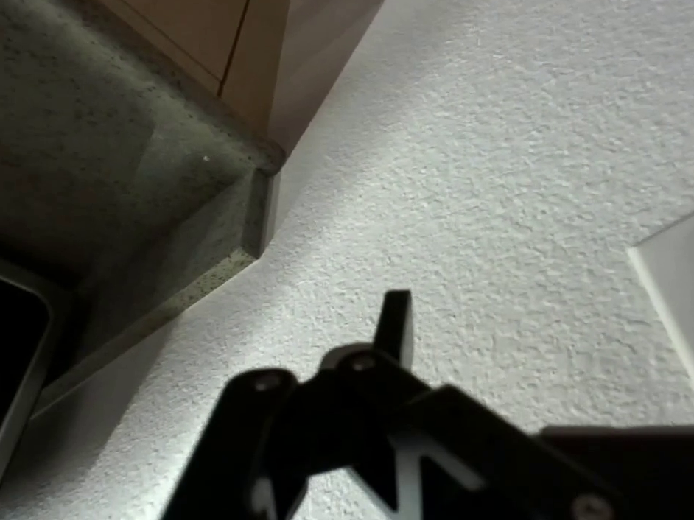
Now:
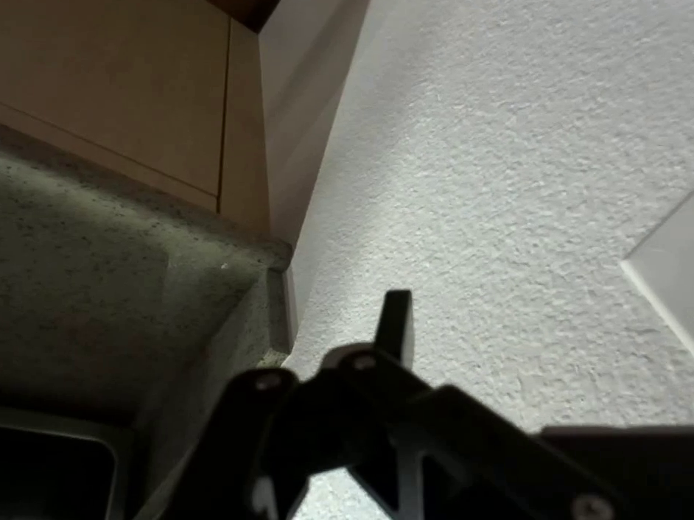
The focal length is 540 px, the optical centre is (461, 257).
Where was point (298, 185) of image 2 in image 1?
[308, 94]
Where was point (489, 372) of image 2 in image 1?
[463, 324]
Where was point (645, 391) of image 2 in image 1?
[621, 379]
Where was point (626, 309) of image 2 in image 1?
[622, 296]
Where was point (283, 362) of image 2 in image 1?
[249, 266]
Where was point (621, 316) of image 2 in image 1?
[615, 301]
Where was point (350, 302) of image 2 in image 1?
[334, 222]
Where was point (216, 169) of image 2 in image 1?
[226, 53]
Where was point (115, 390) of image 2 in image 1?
[66, 249]
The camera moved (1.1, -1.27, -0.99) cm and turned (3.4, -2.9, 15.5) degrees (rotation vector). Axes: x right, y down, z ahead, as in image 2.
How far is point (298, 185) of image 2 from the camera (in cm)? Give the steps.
Same point in image 1: (308, 94)
Lens distortion: small
Corrected for the turn = (308, 94) rotated by (-3.4, 2.9, -15.5) degrees = (306, 172)
Shift in y = 172 - 185 = -13 px
Pixels from centre = 172 - 257 = -85 px
Depth = (focal length · move down - pixels from centre · move ahead) / shift = (540 · (-1.27) - (-85) · (-0.99)) / (-13) = (-685.8 - 84.15) / (-13) = -769.95 / (-13) = 59.2 cm
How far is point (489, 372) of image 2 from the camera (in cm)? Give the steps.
Same point in image 1: (463, 324)
Lens distortion: small
Corrected for the turn = (463, 324) rotated by (-3.4, 2.9, -15.5) degrees = (513, 350)
Shift in x = 513 - 489 = 24 px
Pixels from centre = 513 - 461 = 52 px
Depth = (focal length · move right - pixels from centre · move ahead) / shift = (540 · 1.1 - 52 · (-0.99)) / 24 = (594 - (-51.48)) / 24 = 645.48 / 24 = 26.9 cm
